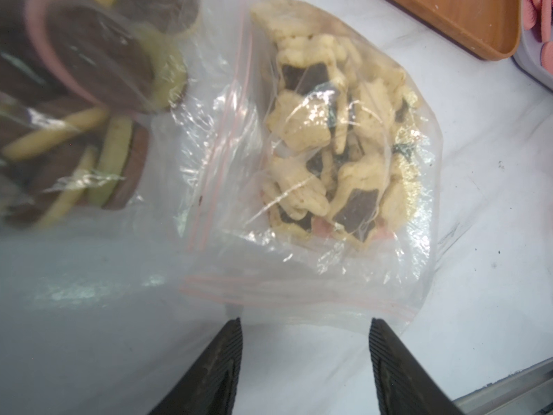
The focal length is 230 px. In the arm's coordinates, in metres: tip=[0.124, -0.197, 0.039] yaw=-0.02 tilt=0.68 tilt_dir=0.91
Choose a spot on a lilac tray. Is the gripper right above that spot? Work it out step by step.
Lilac tray: at (546, 78)
Where the gripper would land: (283, 308)
Offset right in the picture ≈ 0.281 m
Offset up in the picture ≈ 0.178 m
Picture right, in the arm's axes = (cos(yaw), sin(yaw)) = (cos(-0.02), sin(-0.02)) = (1.000, -0.020)
Picture up, in the arm's axes = (-sin(yaw), cos(yaw)) = (0.020, 1.000)
Move = offset right × picture right + offset up × picture up = 0.281 × (1.000, -0.020) + 0.178 × (0.020, 1.000) = (0.285, 0.172) m
Target = tip + move = (0.124, -0.197) + (0.285, 0.172) = (0.409, -0.025) m
Distance to move = √(0.285² + 0.172²) = 0.333 m
Lined up (within 0.02 m)? 0.333 ≥ 0.02, so no
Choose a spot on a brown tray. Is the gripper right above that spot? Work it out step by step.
Brown tray: at (482, 23)
Where the gripper would land: (283, 308)
Offset right in the picture ≈ 0.179 m
Offset up in the picture ≈ 0.202 m
Picture right, in the arm's axes = (cos(yaw), sin(yaw)) = (cos(-0.02), sin(-0.02)) = (1.000, -0.020)
Picture up, in the arm's axes = (-sin(yaw), cos(yaw)) = (0.020, 1.000)
Move = offset right × picture right + offset up × picture up = 0.179 × (1.000, -0.020) + 0.202 × (0.020, 1.000) = (0.183, 0.198) m
Target = tip + move = (0.124, -0.197) + (0.183, 0.198) = (0.307, 0.001) m
Distance to move = √(0.183² + 0.198²) = 0.270 m
Lined up (within 0.02 m)? 0.270 ≥ 0.02, so no
